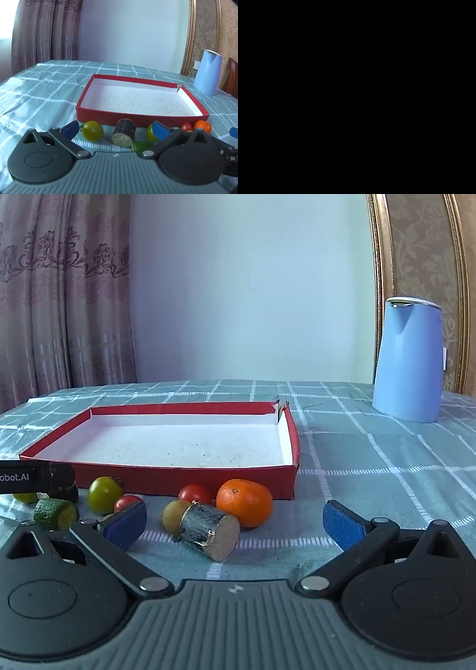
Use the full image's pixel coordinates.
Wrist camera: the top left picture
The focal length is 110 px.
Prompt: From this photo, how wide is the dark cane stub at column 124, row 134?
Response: Probably around 1.3 in.

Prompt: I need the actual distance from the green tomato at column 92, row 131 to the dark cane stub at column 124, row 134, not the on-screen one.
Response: About 1.8 in apart.

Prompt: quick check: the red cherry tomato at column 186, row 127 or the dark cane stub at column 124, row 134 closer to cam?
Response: The dark cane stub, it seems.

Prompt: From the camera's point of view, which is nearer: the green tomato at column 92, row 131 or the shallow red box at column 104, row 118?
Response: The green tomato is nearer the lens.

